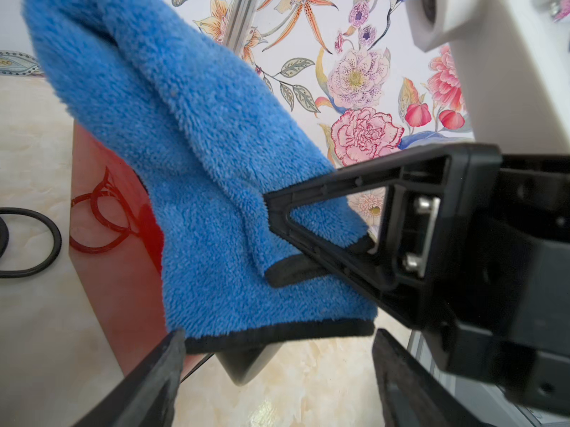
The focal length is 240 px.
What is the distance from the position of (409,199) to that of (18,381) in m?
0.312

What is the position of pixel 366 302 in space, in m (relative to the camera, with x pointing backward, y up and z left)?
(-0.106, -0.036, -0.036)

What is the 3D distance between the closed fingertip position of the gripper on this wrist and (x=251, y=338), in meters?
0.012

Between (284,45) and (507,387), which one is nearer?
(507,387)

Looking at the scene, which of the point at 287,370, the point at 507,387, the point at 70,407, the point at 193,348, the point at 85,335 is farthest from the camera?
the point at 287,370

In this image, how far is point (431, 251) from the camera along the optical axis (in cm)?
8.1

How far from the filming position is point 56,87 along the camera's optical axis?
0.266ft

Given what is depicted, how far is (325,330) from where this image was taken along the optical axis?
0.341 ft

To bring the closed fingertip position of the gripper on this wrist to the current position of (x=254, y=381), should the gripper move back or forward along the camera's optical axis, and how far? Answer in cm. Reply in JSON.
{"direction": "forward", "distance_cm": 18.2}

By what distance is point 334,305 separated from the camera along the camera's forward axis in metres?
0.105

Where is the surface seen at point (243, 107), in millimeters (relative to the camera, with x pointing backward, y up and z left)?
(-97, 40, 17)

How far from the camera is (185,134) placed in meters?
0.092

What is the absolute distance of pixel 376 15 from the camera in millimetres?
431

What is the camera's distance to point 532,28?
0.235 ft

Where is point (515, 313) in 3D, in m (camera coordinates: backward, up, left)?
(-0.061, -0.023, -0.057)

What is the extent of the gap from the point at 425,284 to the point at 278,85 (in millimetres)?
600

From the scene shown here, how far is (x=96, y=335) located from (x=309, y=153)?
269 mm

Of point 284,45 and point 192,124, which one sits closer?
point 192,124

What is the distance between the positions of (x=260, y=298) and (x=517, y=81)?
11.7 cm

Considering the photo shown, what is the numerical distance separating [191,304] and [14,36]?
535 millimetres

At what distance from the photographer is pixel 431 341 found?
8.5 cm

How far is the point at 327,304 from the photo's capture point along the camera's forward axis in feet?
0.344

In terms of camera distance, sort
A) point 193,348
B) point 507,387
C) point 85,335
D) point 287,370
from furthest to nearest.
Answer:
point 287,370, point 85,335, point 193,348, point 507,387

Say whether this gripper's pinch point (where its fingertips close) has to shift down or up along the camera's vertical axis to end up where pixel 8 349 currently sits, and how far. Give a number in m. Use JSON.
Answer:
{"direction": "down", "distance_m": 0.060}

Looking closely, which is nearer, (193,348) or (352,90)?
(193,348)

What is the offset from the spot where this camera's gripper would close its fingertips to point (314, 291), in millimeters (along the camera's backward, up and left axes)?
(-10, 16, -15)

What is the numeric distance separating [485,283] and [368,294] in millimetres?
37
